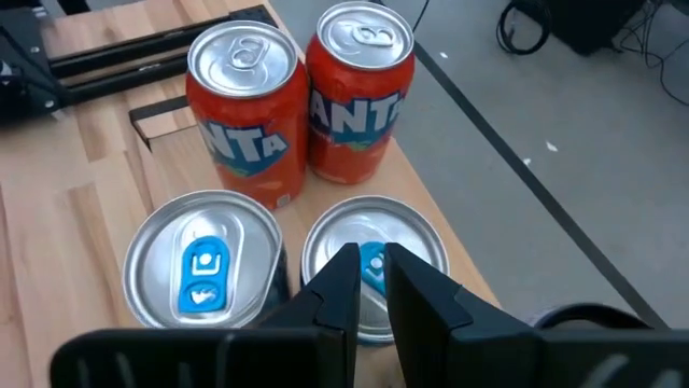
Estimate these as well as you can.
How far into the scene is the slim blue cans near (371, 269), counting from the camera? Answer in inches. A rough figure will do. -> Approximately 5 inches.
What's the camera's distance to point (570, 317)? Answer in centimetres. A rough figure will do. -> Approximately 10 centimetres.
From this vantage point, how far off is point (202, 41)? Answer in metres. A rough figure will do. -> Approximately 0.18 metres.
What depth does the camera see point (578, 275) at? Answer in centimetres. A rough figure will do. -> Approximately 135 centimetres.
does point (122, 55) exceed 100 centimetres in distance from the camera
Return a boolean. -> False
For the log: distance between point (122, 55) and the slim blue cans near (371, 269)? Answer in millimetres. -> Approximately 549 millimetres.
